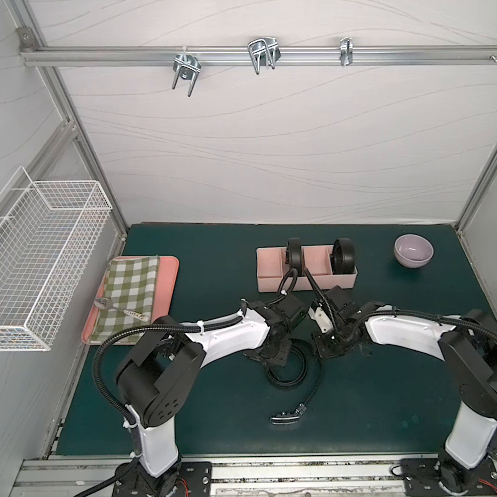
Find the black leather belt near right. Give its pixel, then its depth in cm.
(293, 256), 98.5 cm
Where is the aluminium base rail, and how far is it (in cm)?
(52, 481), 76.1 cm
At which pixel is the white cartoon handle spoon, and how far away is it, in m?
(103, 303), 1.001 m
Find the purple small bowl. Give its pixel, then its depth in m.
(410, 250), 1.138 m
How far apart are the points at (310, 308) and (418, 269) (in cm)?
42.7
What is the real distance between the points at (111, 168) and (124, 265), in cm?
29.7
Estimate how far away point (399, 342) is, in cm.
62.4
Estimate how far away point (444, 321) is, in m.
0.549
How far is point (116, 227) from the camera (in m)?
1.224
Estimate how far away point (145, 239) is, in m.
1.240
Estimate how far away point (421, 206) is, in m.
1.211
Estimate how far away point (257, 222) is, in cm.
124.7
